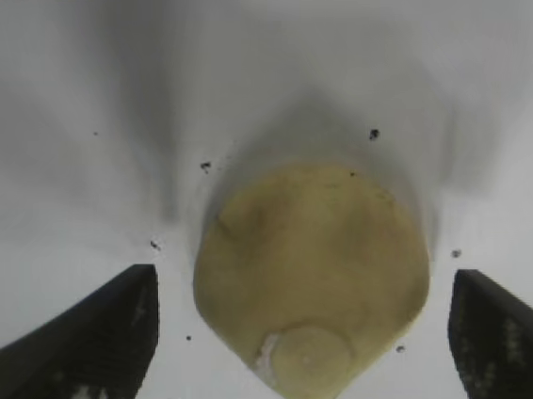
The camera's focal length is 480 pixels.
Before the grasp: does the pastry fit within a 2 centimeters grip aperture? True or false? false
